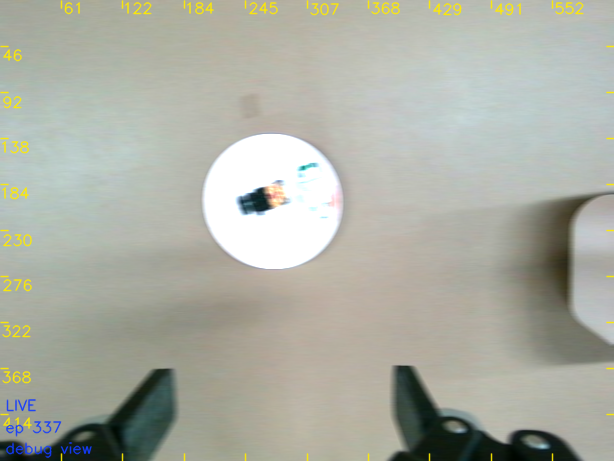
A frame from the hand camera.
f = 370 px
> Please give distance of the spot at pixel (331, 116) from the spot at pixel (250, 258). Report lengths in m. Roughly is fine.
0.23 m
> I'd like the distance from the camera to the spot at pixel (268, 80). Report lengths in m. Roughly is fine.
0.50 m
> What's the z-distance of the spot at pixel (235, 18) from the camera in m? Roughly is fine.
0.49 m
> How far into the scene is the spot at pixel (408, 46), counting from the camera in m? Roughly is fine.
0.50 m
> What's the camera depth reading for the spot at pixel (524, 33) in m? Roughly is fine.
0.49 m
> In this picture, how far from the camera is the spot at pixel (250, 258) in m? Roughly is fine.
0.53 m
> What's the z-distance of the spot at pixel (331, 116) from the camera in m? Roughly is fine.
0.51 m
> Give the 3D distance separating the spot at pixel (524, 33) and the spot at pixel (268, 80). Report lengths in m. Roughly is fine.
0.35 m
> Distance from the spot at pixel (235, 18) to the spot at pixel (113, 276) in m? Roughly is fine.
0.40 m
